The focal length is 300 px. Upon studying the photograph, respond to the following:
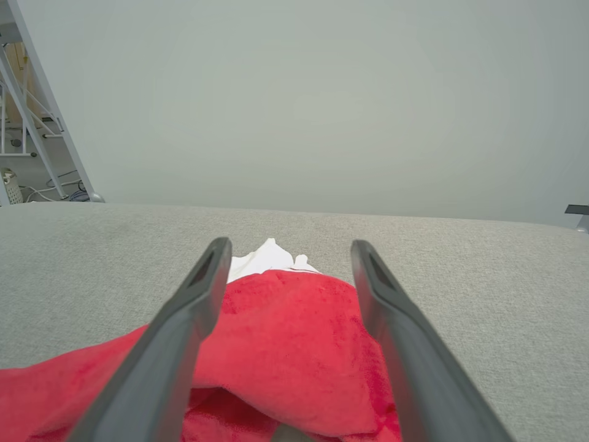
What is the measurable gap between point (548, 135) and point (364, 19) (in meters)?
0.379

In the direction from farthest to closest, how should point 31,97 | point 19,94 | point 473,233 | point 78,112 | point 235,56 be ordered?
point 31,97
point 19,94
point 78,112
point 235,56
point 473,233

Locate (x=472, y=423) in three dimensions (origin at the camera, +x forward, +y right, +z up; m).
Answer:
(0.053, 0.031, -0.036)

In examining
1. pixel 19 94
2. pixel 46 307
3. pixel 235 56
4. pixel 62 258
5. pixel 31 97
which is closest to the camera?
pixel 46 307

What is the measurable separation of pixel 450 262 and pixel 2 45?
1724 mm

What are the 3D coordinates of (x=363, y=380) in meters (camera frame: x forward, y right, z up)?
(0.197, 0.044, -0.103)

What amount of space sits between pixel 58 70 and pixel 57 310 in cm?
62.7

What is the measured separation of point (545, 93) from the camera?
502 millimetres

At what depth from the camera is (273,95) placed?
1.923 ft

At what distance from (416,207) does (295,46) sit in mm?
402

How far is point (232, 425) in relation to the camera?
0.188m

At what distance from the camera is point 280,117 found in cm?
60.8

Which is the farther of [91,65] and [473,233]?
[91,65]

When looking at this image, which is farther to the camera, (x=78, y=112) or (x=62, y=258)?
(x=78, y=112)

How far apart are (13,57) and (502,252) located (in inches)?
119.90

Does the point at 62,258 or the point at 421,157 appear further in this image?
the point at 421,157

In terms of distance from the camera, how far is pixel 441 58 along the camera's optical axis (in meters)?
0.503

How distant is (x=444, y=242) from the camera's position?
0.390m

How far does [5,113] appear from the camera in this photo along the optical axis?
202.8 cm

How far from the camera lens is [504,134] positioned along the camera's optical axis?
1.802 feet

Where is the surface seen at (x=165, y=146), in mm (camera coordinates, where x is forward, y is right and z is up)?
(697, -307, 177)

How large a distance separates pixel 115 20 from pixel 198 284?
2.322 ft

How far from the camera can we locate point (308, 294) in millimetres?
225
